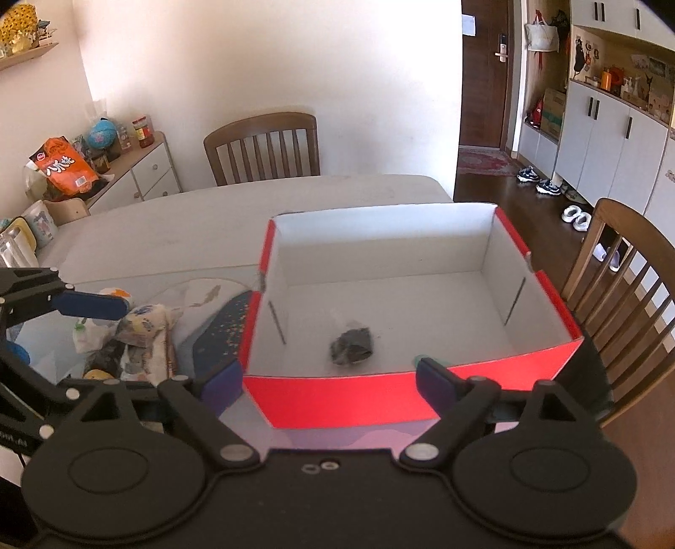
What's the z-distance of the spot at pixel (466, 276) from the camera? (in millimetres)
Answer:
It's 381 mm away.
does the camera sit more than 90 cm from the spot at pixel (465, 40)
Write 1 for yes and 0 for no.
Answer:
1
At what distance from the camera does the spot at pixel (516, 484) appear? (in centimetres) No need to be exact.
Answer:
Approximately 4 cm.
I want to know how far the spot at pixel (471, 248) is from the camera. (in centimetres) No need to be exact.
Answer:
Looks like 36 cm.
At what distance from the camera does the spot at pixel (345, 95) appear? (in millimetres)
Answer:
I'd say 997 mm.
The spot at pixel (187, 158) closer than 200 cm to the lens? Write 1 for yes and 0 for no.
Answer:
1
